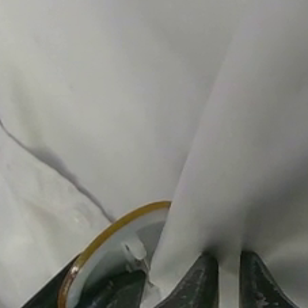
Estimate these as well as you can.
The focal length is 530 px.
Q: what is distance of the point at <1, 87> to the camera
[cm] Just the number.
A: 25.2
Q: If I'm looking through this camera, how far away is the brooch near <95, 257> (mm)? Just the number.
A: 145
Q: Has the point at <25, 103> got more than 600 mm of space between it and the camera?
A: no
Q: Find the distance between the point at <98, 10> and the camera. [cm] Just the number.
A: 18.5
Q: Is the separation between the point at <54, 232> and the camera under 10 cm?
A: no
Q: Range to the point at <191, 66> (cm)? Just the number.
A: 16.6
